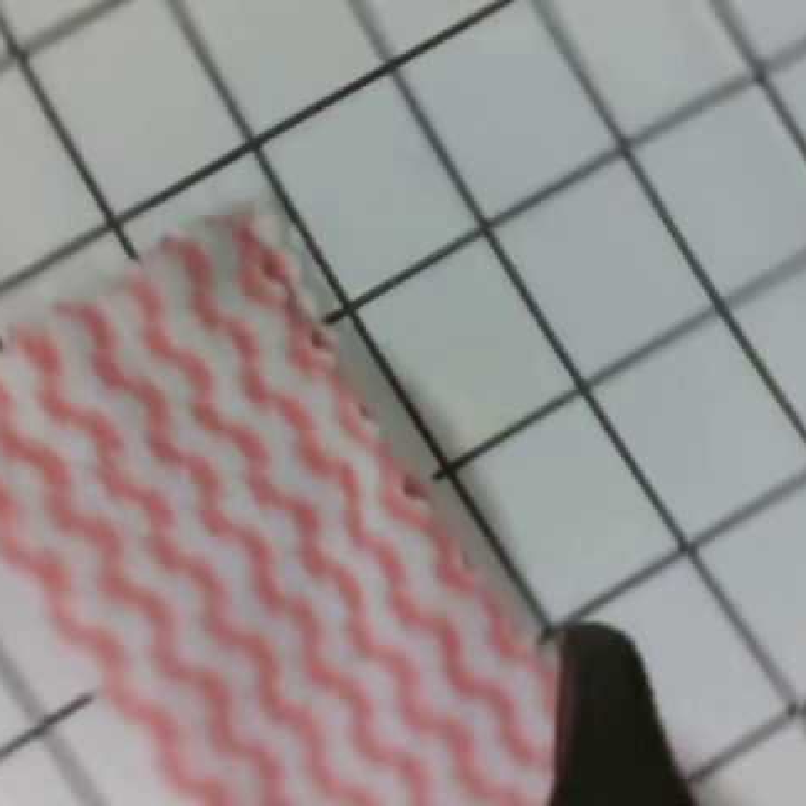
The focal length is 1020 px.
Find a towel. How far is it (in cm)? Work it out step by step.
Position in the image: (225, 523)
Opposite edges: (99, 682), (406, 483)
Size in pixels = sqrt((406 - 99)^2 + (682 - 483)^2) = 366 px
Actual size ≈ 8.7 cm
Distance from the camera = focal length * actual size / size in pixels = 1020 * 8.7 / 366 = 24.2 cm
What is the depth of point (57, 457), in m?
0.245
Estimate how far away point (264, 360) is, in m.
0.249
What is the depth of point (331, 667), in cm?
24.3
